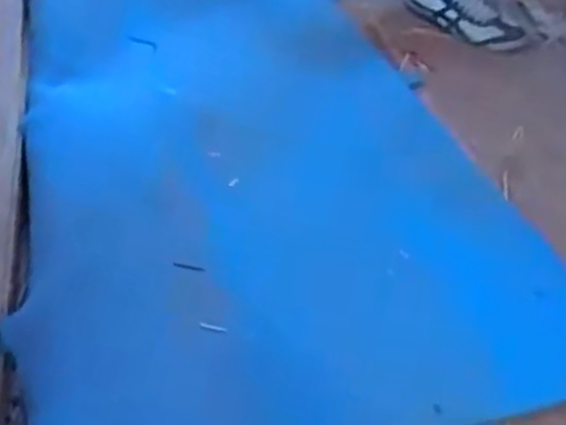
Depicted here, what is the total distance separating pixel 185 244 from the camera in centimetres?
116.1

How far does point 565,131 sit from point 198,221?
2.139 feet

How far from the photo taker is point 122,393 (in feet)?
3.752

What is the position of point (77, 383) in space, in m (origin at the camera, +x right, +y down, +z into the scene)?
(-0.309, 0.254, 1.132)

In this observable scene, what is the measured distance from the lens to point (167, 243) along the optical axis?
3.801 ft

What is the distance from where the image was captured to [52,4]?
58.44 inches

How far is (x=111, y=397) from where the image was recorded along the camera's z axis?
1.140 metres

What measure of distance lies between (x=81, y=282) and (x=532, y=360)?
2.098 feet

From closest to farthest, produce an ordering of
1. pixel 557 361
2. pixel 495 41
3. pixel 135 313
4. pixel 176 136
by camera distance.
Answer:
pixel 557 361 → pixel 135 313 → pixel 176 136 → pixel 495 41

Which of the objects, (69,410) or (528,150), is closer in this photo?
(69,410)

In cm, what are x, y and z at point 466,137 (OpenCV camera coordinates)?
(31.5, -13.4, 136.5)

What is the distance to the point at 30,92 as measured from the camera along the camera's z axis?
130.1cm

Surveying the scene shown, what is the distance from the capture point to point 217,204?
3.932 feet

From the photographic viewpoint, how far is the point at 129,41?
1479mm

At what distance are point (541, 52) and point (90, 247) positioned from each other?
98.4 cm

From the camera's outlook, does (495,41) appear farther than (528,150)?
Yes

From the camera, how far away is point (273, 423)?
1.125 m

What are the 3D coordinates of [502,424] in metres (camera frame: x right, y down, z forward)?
(0.234, 0.228, 0.888)

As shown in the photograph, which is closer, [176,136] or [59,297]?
[59,297]

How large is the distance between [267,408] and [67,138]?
21.60 inches

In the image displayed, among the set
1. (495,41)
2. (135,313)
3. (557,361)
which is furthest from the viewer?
(495,41)

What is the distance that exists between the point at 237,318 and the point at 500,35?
0.838 metres

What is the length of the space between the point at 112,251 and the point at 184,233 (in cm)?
11.4
